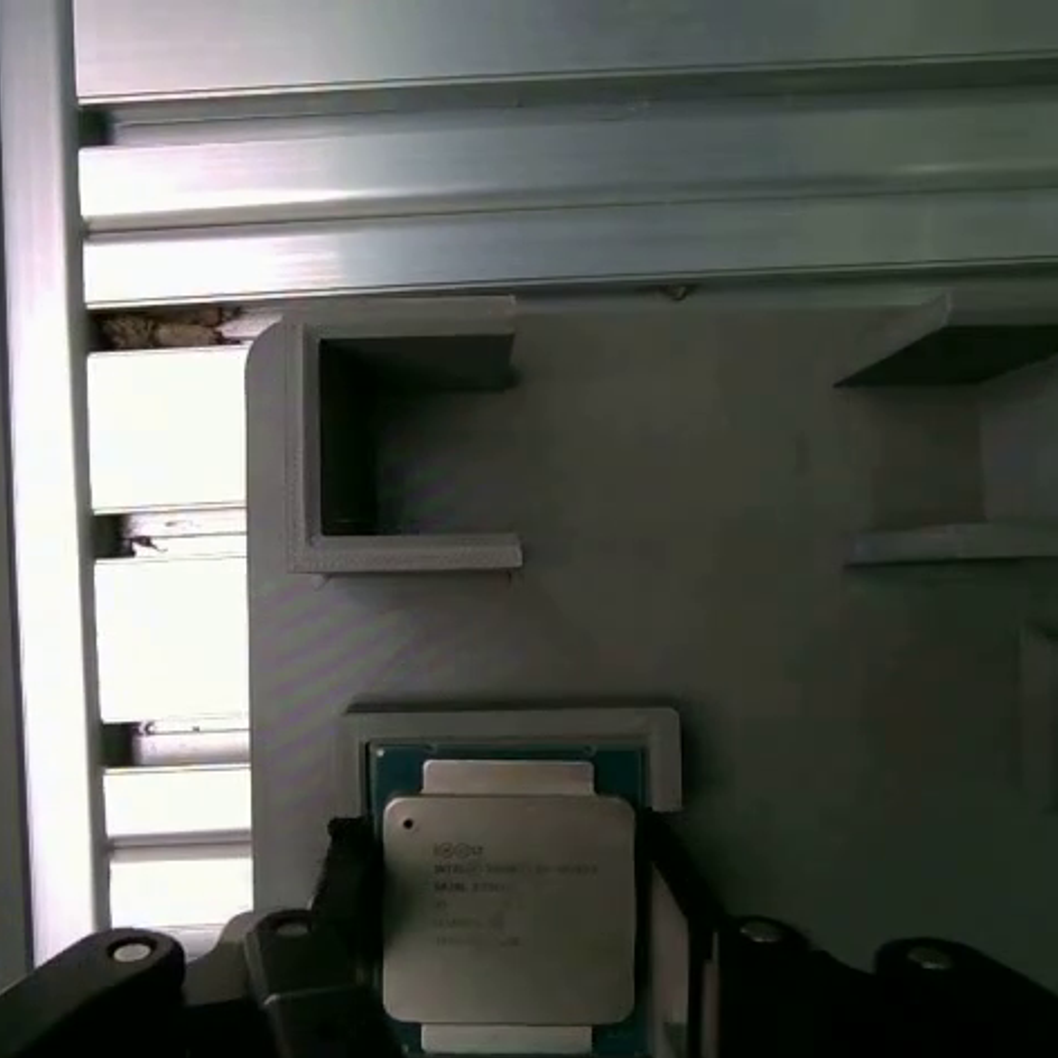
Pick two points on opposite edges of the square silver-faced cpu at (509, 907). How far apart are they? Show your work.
True size ~ 3.8 cm
Opposite edges: (509, 796), (509, 1023)
Size in pixels = 1023 - 796 = 227 px
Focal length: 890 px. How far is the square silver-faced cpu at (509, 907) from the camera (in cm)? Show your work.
Distance = focal length * true size / size in pixels = 890 * 3.8 / 227 = 14.9 cm
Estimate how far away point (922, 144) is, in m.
0.17
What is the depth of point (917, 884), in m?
0.16
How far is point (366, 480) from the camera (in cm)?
15.5
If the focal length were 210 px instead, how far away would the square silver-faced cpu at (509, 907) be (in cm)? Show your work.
Distance = focal length * true size / size in pixels = 210 * 3.8 / 227 = 3.5 cm
